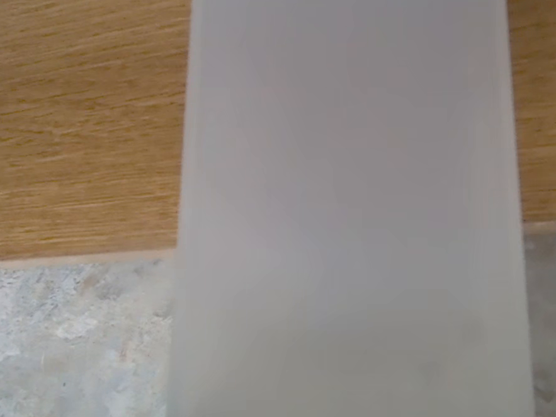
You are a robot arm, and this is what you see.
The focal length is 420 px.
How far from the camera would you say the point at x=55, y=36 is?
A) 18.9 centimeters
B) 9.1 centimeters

A

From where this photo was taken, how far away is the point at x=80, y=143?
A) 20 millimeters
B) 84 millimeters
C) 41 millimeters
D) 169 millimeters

D

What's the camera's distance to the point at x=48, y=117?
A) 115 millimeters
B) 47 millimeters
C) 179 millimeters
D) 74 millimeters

C

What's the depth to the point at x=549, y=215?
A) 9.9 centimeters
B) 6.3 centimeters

A

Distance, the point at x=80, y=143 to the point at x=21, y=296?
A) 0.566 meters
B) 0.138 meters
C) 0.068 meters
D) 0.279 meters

C

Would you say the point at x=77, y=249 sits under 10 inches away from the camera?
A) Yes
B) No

A

